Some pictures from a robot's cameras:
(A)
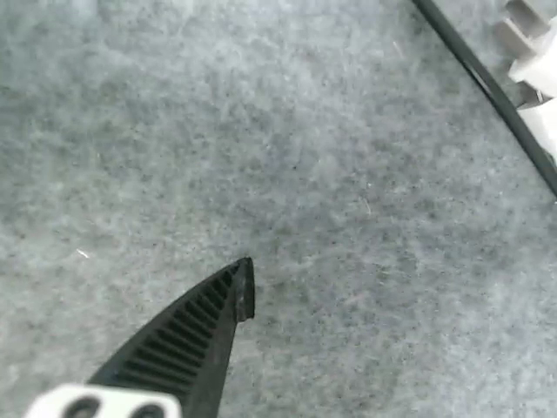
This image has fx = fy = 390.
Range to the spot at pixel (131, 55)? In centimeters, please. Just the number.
12.2
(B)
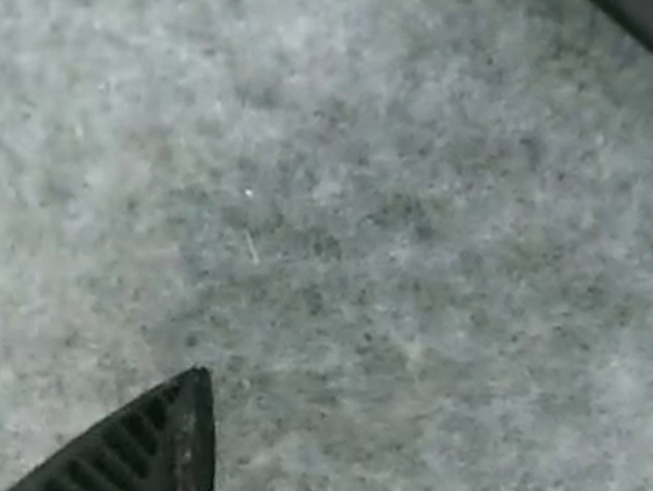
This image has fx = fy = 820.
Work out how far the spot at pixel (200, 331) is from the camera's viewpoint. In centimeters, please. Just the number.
12.3
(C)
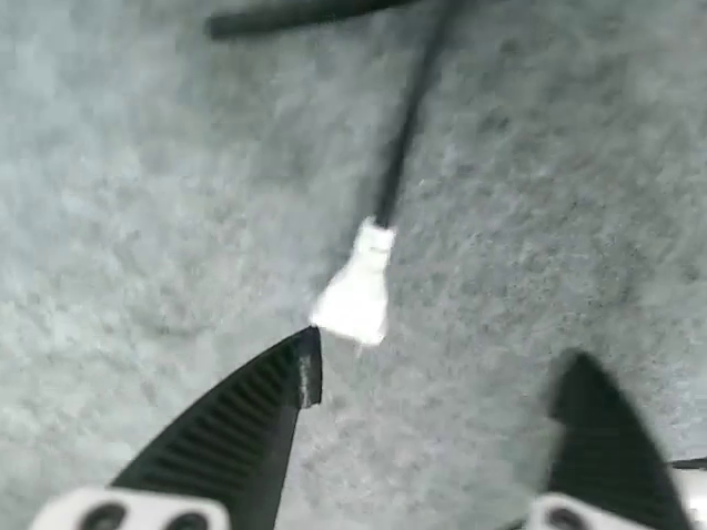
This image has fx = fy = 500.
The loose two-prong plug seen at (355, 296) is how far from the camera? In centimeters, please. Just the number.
16.7
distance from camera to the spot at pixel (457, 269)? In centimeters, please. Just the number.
16.1
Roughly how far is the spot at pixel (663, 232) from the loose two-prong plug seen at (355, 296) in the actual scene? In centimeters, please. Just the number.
9.8
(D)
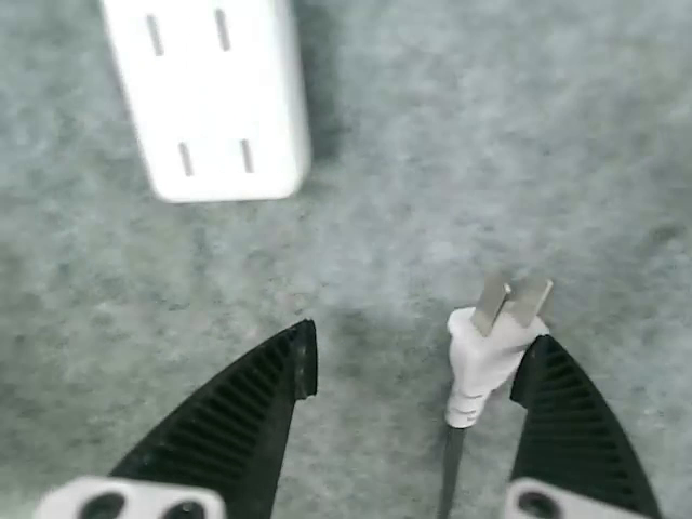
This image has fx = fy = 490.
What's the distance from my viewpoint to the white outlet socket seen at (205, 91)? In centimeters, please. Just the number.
8.8
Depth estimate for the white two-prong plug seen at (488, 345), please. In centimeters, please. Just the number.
12.4
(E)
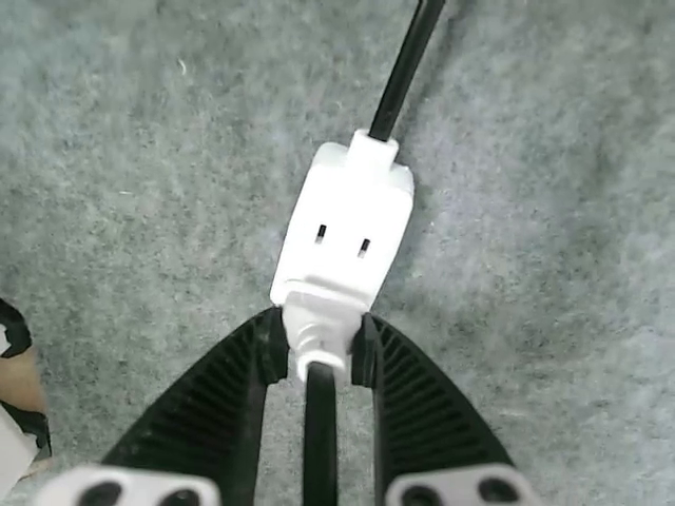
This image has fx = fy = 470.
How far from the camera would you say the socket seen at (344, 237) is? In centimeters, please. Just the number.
13.3
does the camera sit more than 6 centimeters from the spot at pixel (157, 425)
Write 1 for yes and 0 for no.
1
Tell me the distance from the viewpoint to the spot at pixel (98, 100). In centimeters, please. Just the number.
13.0
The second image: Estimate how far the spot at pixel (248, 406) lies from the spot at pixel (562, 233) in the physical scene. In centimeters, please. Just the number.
5.5
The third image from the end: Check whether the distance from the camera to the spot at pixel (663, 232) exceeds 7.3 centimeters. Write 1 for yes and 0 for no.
1
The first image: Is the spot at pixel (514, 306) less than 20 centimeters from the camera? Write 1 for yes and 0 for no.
1
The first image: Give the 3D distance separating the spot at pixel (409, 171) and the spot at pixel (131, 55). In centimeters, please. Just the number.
10.0
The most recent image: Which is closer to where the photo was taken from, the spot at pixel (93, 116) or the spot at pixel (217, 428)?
spot at pixel (217, 428)
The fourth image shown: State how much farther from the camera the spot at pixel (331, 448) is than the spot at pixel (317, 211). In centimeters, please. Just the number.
3.5
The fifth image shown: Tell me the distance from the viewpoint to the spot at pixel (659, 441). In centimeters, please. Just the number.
15.7
